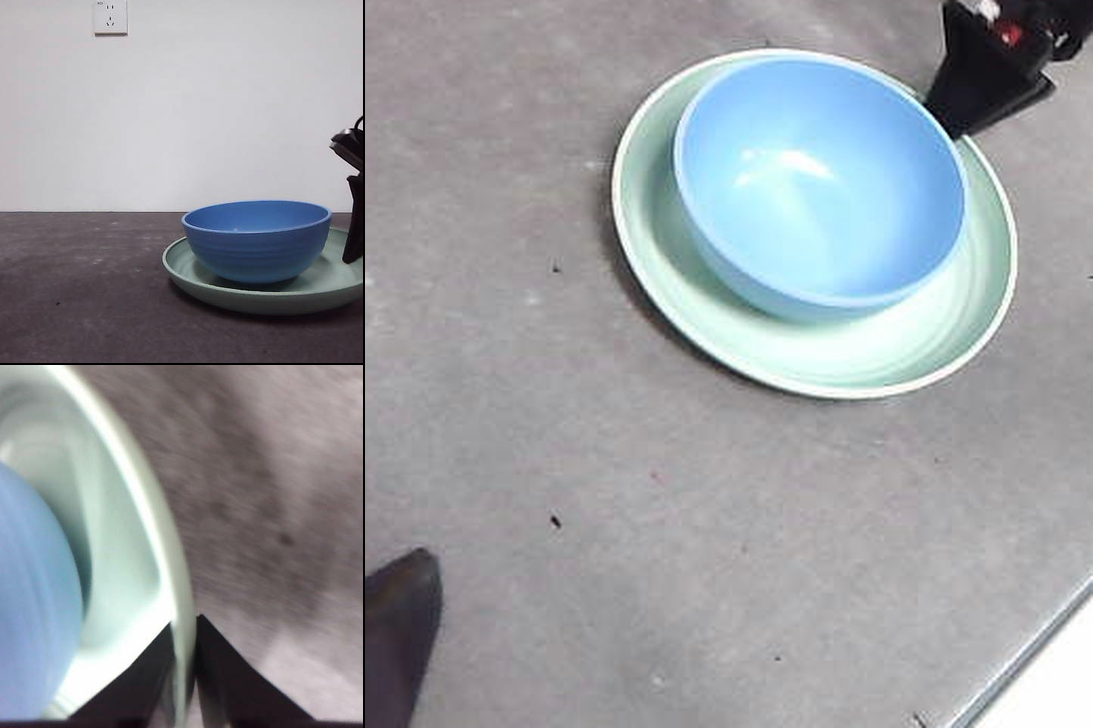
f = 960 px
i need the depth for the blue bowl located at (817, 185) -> Approximately 49.9cm.
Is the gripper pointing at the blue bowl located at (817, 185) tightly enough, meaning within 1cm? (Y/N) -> N
